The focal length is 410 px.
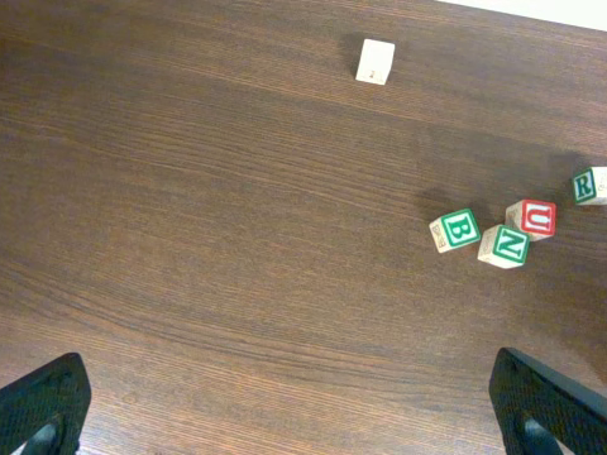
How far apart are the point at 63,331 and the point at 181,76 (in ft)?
0.927

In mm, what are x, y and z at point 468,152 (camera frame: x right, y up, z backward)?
(168, 77, -422)

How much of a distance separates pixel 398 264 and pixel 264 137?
0.608ft

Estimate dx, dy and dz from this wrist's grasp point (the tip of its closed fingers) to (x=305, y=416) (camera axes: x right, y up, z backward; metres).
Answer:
(0.005, -0.134, -0.269)

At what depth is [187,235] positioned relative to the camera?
1.305 feet

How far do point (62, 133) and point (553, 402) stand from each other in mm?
473

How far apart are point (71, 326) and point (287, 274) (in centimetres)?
20.8

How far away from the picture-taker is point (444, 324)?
384 millimetres

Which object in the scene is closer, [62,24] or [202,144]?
[202,144]

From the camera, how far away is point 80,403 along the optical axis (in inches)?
3.56

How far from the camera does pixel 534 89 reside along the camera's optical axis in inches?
17.29

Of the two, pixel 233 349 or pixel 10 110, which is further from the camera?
pixel 10 110

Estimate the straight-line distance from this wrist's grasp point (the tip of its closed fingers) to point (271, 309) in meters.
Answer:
0.293

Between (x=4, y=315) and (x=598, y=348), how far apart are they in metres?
0.556

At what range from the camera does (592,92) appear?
17.29 inches

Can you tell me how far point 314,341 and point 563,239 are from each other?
262mm

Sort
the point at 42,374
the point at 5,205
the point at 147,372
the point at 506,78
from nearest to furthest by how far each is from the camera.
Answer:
1. the point at 42,374
2. the point at 147,372
3. the point at 5,205
4. the point at 506,78

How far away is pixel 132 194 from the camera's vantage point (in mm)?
406

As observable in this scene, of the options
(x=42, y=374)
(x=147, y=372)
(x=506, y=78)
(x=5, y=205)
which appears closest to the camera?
(x=42, y=374)

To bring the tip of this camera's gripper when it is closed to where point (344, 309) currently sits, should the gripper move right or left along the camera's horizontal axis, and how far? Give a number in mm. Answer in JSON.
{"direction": "right", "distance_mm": 42}

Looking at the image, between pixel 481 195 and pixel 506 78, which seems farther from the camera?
pixel 506 78

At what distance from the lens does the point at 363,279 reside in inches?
15.41

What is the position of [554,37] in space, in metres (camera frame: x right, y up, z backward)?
(0.275, 0.209, -0.454)

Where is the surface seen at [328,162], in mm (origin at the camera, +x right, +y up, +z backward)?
(25, 66, -417)

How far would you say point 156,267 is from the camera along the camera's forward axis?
0.390 metres

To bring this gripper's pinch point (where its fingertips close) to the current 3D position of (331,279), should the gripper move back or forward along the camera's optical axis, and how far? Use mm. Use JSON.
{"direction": "forward", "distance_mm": 296}

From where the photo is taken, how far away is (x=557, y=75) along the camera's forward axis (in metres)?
0.443
